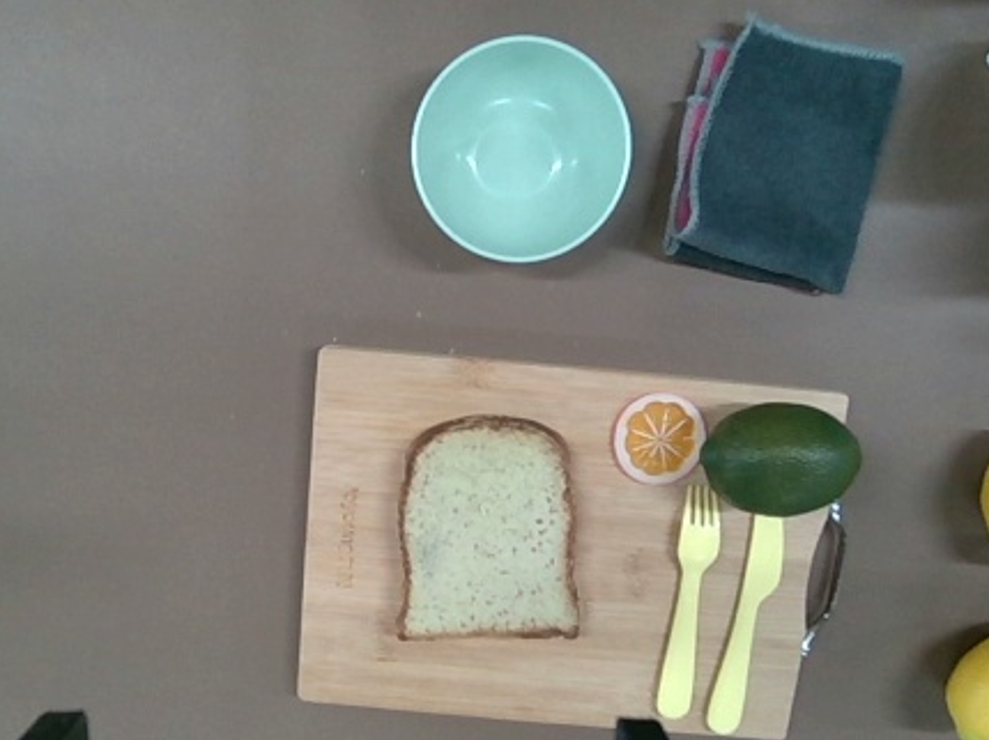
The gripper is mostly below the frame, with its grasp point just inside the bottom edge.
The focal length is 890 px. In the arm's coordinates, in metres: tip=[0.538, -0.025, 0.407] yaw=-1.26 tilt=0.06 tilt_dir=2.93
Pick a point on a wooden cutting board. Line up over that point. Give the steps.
Wooden cutting board: at (380, 398)
Going straight down, the gripper lands at: (414, 404)
Error right in the picture: about -0.021 m
Error up in the picture: about 0.005 m
Picture right, in the arm's axes = (cos(yaw), sin(yaw)) = (cos(-1.26), sin(-1.26)) = (0.306, -0.952)
Picture up, in the arm's axes = (-sin(yaw), cos(yaw)) = (0.952, 0.306)
Move = error right * picture right + error up * picture up = -0.021 * (0.306, -0.952) + 0.005 * (0.952, 0.306) = (-0.002, 0.022) m
New position = tip + move = (0.538, -0.025) + (-0.002, 0.022) = (0.536, -0.003) m
Length of the move = sqrt((-0.002)^2 + 0.022^2) = 0.022 m
Lined up already (within 0.02 m)? 0.022 >= 0.02, so no
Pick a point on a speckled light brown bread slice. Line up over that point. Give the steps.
Speckled light brown bread slice: at (488, 486)
Going straight down, the gripper lands at: (414, 404)
Error right in the picture: about 0.046 m
Error up in the picture: about -0.053 m
Picture right, in the arm's axes = (cos(yaw), sin(yaw)) = (cos(-1.26), sin(-1.26)) = (0.306, -0.952)
Picture up, in the arm's axes = (-sin(yaw), cos(yaw)) = (0.952, 0.306)
Move = error right * picture right + error up * picture up = 0.046 * (0.306, -0.952) + (-0.053) * (0.952, 0.306) = (-0.036, -0.060) m
New position = tip + move = (0.538, -0.025) + (-0.036, -0.060) = (0.502, -0.085) m
Length of the move = sqrt((-0.036)^2 + (-0.060)^2) = 0.070 m
Lined up already (within 0.02 m)? 0.070 >= 0.02, so no
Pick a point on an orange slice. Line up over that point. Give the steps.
Orange slice: at (661, 428)
Going straight down, the gripper lands at: (414, 404)
Error right in the picture: about 0.153 m
Error up in the picture: about -0.015 m
Picture right, in the arm's axes = (cos(yaw), sin(yaw)) = (cos(-1.26), sin(-1.26)) = (0.306, -0.952)
Picture up, in the arm's axes = (-sin(yaw), cos(yaw)) = (0.952, 0.306)
Move = error right * picture right + error up * picture up = 0.153 * (0.306, -0.952) + (-0.015) * (0.952, 0.306) = (0.033, -0.150) m
New position = tip + move = (0.538, -0.025) + (0.033, -0.150) = (0.571, -0.175) m
Length of the move = sqrt(0.033^2 + (-0.150)^2) = 0.154 m
Lined up already (within 0.02 m)? 0.154 >= 0.02, so no
